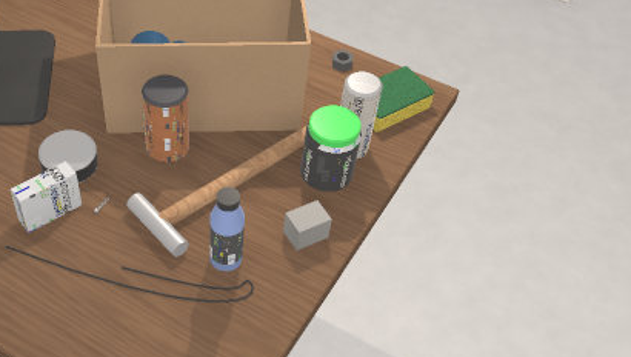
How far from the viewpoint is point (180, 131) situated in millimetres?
1195

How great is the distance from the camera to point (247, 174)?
1.209 meters

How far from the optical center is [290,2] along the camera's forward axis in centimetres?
136.3

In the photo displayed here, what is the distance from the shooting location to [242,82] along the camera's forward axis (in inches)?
47.94

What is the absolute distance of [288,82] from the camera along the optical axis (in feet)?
4.032

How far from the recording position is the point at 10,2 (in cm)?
144.5

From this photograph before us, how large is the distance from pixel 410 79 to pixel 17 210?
0.643 m

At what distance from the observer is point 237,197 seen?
3.385 feet

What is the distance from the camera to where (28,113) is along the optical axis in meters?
1.260

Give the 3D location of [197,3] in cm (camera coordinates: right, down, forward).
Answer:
(-19.1, -28.0, 134.1)

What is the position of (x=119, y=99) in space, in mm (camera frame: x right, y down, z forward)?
(-291, -118, 1213)

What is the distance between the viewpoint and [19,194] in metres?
1.076

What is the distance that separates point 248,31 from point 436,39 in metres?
1.426

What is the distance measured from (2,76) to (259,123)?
1.404 ft

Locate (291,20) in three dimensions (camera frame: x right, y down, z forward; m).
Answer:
(-0.041, -0.252, 1.355)
